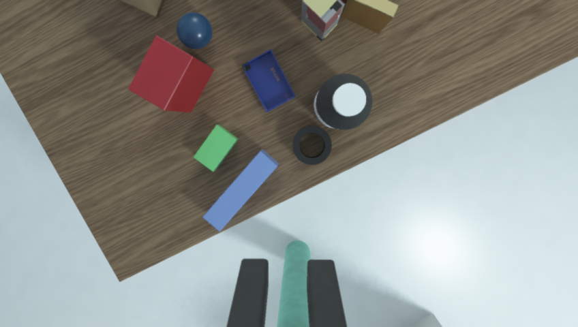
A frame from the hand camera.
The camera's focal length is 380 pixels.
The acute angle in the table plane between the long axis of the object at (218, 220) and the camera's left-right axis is 49°.
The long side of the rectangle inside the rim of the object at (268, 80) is 6.3 centimetres.
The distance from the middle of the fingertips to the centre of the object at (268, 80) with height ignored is 12.0 centimetres.
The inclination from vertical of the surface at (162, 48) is 90°.
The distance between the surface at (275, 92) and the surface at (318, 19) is 11.6 centimetres.
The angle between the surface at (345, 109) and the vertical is 90°.
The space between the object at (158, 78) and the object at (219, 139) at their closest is 3.8 centimetres.
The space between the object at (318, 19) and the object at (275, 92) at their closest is 5.1 centimetres.
